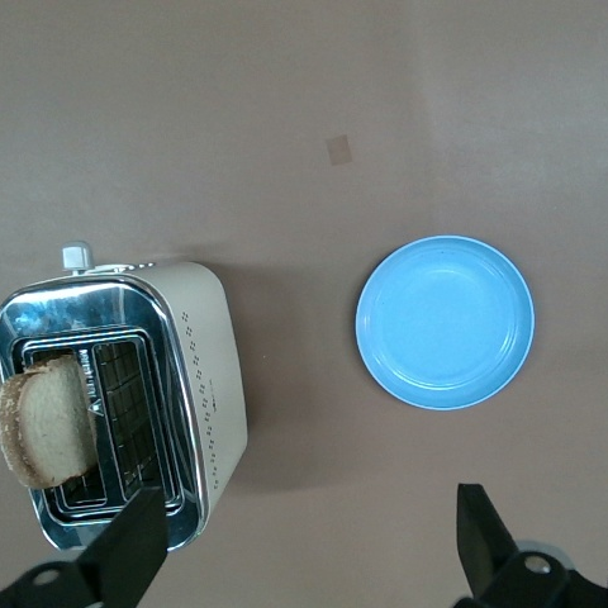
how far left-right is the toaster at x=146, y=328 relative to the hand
0.149 metres left.
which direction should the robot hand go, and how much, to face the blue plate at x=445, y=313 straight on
0.123 metres right; 0.023 metres up.
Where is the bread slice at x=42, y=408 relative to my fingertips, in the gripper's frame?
0.225 metres left; 0.033 metres down; 0.211 metres forward.
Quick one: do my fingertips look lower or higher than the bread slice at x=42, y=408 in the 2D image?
Lower.
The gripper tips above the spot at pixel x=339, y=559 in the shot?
Yes.
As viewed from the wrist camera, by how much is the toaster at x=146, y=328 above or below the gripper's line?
0.027 metres up.
